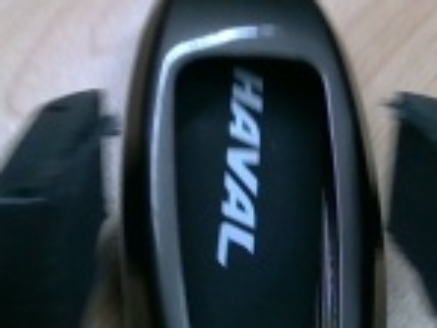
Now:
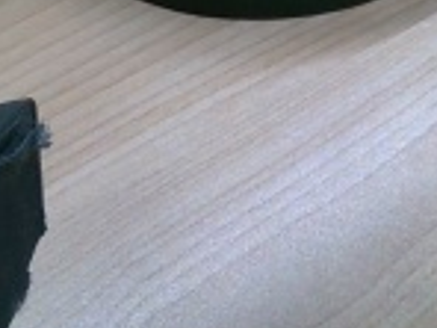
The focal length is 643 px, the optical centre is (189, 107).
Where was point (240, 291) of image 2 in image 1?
out of view
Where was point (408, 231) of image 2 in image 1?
out of view
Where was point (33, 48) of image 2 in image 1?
out of view
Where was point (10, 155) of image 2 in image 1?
on the gripper
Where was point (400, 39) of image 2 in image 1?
out of view
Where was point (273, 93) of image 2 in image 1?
out of view
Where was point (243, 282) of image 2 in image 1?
out of view
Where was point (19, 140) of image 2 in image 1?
on the gripper
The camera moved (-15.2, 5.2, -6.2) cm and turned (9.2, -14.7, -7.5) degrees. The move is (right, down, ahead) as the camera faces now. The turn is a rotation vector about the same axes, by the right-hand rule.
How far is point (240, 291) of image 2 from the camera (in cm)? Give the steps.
Same point in image 1: out of view, so can't triangulate
Depth ≈ 14.1 cm
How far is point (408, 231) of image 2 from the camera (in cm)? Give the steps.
Same point in image 1: out of view, so can't triangulate
Depth ≈ 14.7 cm
